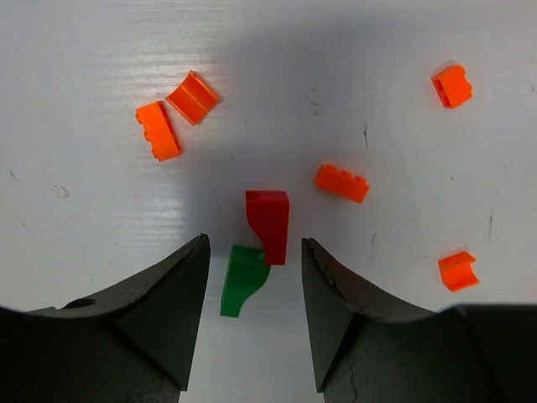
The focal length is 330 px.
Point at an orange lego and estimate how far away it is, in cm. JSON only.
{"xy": [193, 98], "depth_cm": 13.7}
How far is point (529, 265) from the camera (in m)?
0.183
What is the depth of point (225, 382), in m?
0.197
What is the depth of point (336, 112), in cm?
14.7
